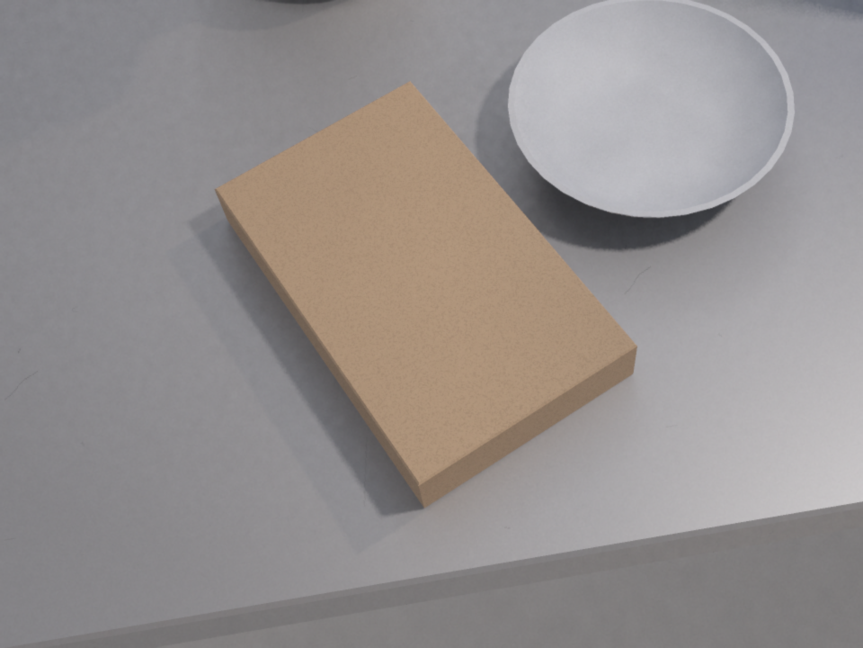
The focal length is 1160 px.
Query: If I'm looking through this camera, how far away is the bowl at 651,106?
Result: 0.565 meters
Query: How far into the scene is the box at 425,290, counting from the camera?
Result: 0.498 meters
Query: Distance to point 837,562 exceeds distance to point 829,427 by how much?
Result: 0.747 meters
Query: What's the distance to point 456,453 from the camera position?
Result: 0.460 meters
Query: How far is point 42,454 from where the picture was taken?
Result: 0.506 meters
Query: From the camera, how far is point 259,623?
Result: 0.480 meters
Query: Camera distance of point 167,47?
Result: 0.616 meters
